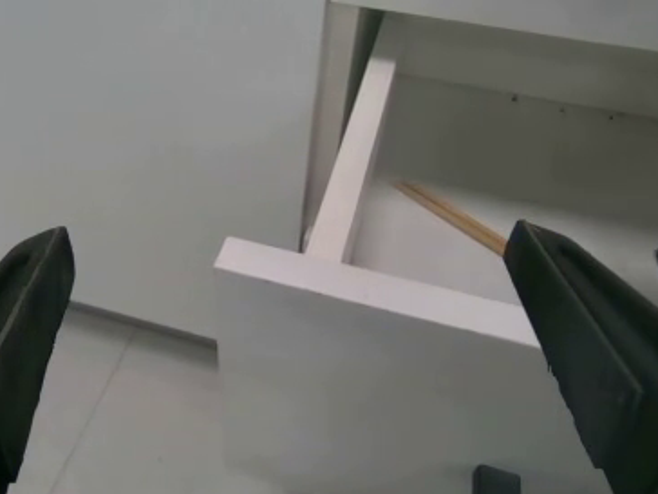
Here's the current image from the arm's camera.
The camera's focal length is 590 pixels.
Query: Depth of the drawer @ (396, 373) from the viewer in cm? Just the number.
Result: 25.2
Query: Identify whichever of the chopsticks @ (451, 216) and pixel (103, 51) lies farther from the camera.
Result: chopsticks @ (451, 216)
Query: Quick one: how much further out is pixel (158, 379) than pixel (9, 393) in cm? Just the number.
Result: 60.4
